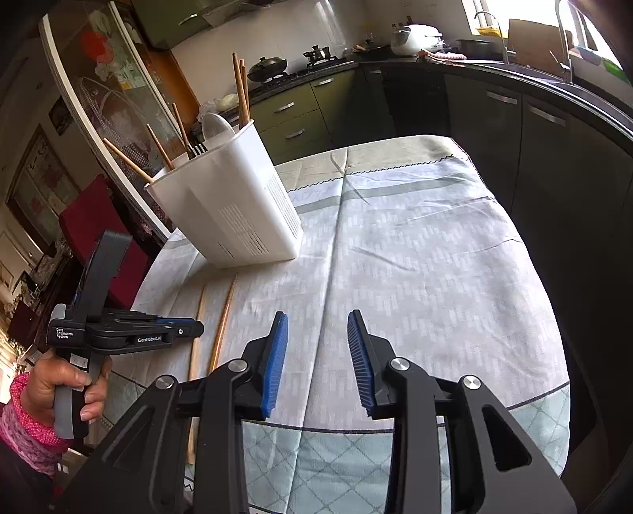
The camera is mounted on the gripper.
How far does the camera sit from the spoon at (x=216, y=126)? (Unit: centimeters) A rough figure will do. ~17 cm
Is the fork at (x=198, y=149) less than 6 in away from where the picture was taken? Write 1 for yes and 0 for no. 0
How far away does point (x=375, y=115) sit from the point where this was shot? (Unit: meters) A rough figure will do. ~1.56 m
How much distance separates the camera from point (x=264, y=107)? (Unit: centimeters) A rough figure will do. ~140 cm
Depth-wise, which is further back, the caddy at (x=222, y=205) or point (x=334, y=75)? point (x=334, y=75)
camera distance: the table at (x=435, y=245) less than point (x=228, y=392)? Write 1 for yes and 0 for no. 0
